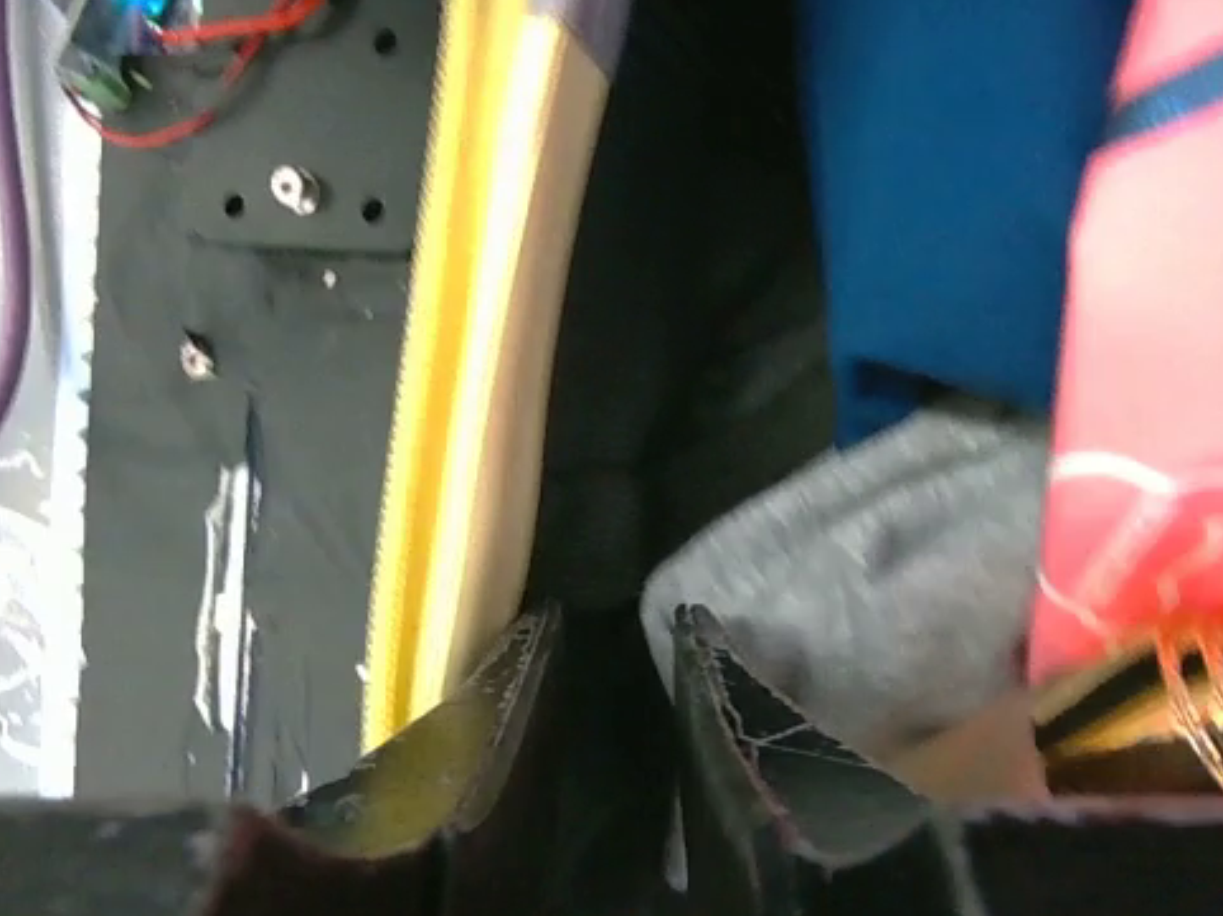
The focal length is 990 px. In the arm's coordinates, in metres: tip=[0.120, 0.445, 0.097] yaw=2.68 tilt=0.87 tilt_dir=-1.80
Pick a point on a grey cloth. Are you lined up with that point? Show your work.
Grey cloth: pixel (884, 579)
Where the gripper would land if lowered straight down: (633, 607)
Gap right in the picture ≈ 0.039 m
Gap up in the picture ≈ 0.007 m
Picture right, in the arm's axes = (cos(yaw), sin(yaw)) = (cos(2.68), sin(2.68)) = (-0.895, 0.445)
Picture up, in the arm's axes = (-sin(yaw), cos(yaw)) = (-0.445, -0.895)
Move = gap right * picture right + gap up * picture up = 0.039 * (-0.895, 0.445) + 0.007 * (-0.445, -0.895) = (-0.038, 0.011) m
Goal = tip + move = (0.120, 0.445) + (-0.038, 0.011) = (0.082, 0.456) m
Distance to move = sqrt((-0.038)^2 + 0.011^2) = 0.040 m
Lined up (within 0.02 m)? 0.040 >= 0.02, so no
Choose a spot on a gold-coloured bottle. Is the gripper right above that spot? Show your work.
Gold-coloured bottle: pixel (1214, 693)
Where the gripper would land if lowered straight down: (633, 607)
Gap right in the picture ≈ 0.075 m
Gap up in the picture ≈ -0.003 m
Picture right, in the arm's axes = (cos(yaw), sin(yaw)) = (cos(2.68), sin(2.68)) = (-0.895, 0.445)
Picture up, in the arm's axes = (-sin(yaw), cos(yaw)) = (-0.445, -0.895)
Move = gap right * picture right + gap up * picture up = 0.075 * (-0.895, 0.445) + (-0.003) * (-0.445, -0.895) = (-0.066, 0.036) m
Goal = tip + move = (0.120, 0.445) + (-0.066, 0.036) = (0.054, 0.481) m
Distance to move = sqrt((-0.066)^2 + 0.036^2) = 0.075 m
Lined up (within 0.02 m)? 0.075 >= 0.02, so no
